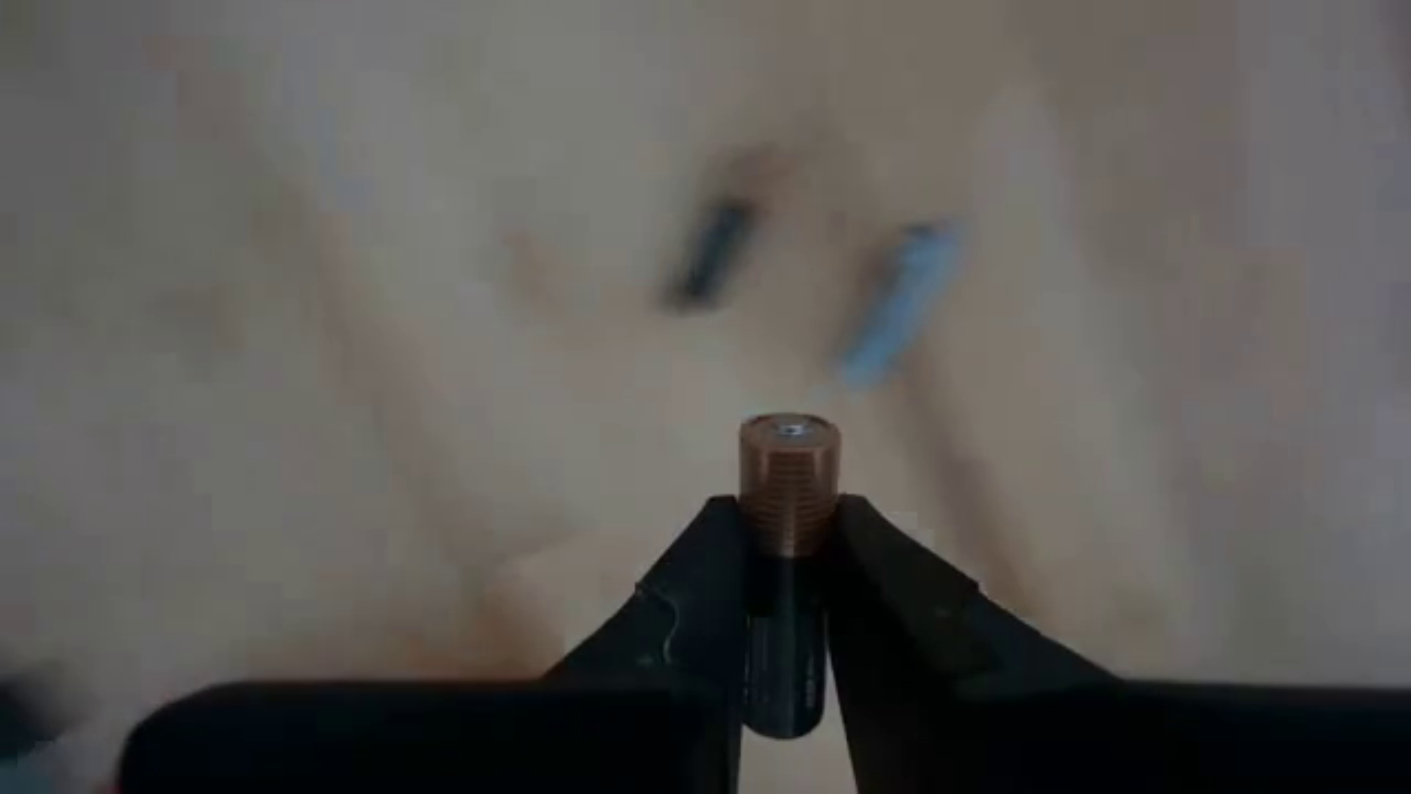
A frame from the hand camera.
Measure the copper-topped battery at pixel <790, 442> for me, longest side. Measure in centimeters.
~2.0 centimeters.
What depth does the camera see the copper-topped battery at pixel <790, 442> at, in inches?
~3.7 inches.
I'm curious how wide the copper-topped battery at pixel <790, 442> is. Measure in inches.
~0.5 inches.
